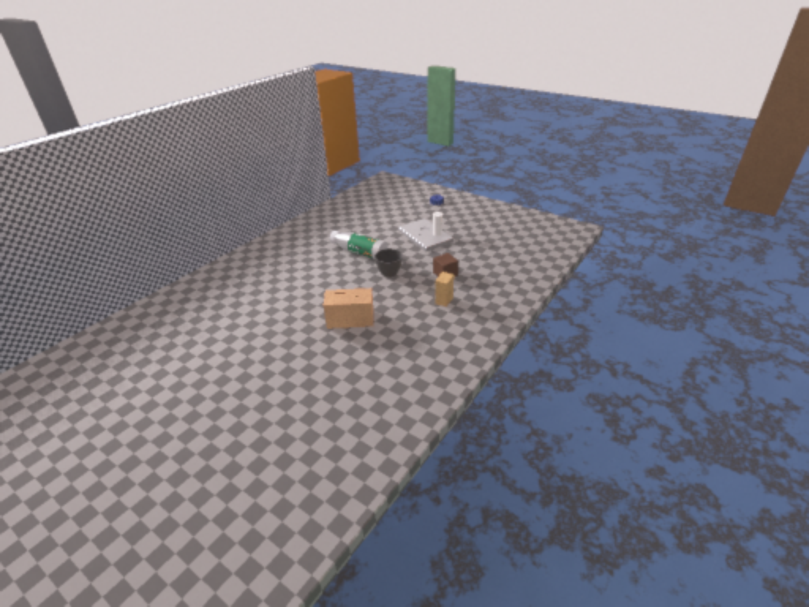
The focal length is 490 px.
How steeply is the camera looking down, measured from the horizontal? ~37 deg
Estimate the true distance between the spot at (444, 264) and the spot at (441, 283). ~9cm
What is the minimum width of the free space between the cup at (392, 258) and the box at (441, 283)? ~11cm
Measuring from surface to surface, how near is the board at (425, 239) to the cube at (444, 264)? ~8cm
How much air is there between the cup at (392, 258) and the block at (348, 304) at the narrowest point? ~11cm
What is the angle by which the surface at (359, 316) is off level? ~90 deg
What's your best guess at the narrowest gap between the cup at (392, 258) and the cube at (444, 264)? ~6cm
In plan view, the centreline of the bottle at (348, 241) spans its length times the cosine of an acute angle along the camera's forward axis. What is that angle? ~58 deg
